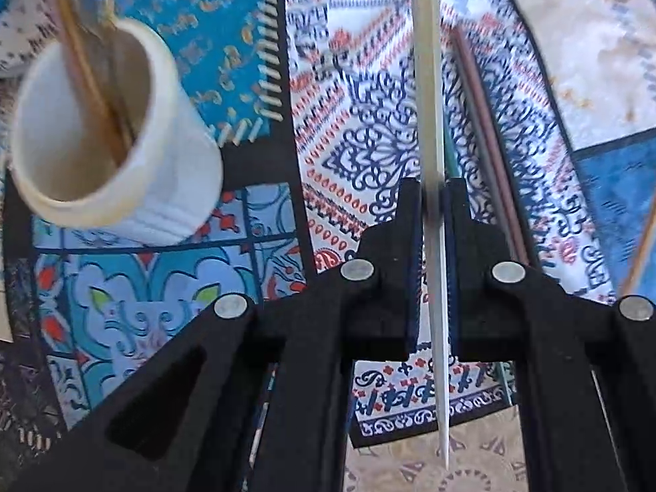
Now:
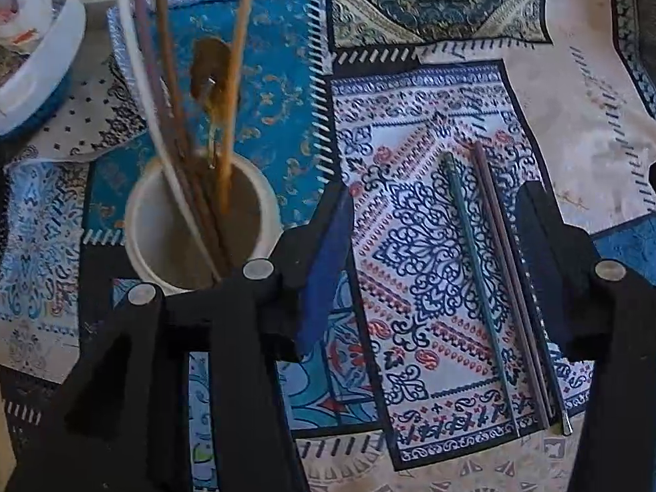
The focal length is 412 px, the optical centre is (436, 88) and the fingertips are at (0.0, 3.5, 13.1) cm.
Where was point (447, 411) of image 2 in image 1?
[419, 372]
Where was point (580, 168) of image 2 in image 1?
[584, 66]
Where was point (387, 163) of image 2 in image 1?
[344, 48]
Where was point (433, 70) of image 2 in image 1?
out of view
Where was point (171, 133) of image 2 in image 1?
[58, 6]
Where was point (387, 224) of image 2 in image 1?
[342, 123]
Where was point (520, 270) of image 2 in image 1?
[512, 185]
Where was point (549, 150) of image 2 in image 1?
[546, 43]
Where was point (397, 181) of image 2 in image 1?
[356, 70]
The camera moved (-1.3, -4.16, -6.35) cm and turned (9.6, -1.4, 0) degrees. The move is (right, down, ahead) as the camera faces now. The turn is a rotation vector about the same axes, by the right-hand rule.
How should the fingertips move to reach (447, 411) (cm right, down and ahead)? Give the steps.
Match in image 1: (419, 372)
Lens distortion: too large to triangulate
Estimated depth ≈ 21.5 cm
Right of the camera ≈ 0.8 cm
Down from the camera ≈ 21.9 cm
Offset = (right, down, depth) − fingertips = (0.8, 21.9, 21.5) − (0.0, 3.5, 13.1) = (0.8, 18.4, 8.4) cm
Would closing now pinch that exact spot? no
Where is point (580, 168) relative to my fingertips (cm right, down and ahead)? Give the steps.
Match in image 1: (584, 66)
Lens distortion: too large to triangulate
Estimated depth ≈ 35.5 cm
Right of the camera ≈ 13.1 cm
Down from the camera ≈ 7.3 cm
Offset = (right, down, depth) − fingertips = (13.1, 7.3, 35.5) − (0.0, 3.5, 13.1) = (13.1, 3.8, 22.4) cm
Would closing now pinch that exact spot? no
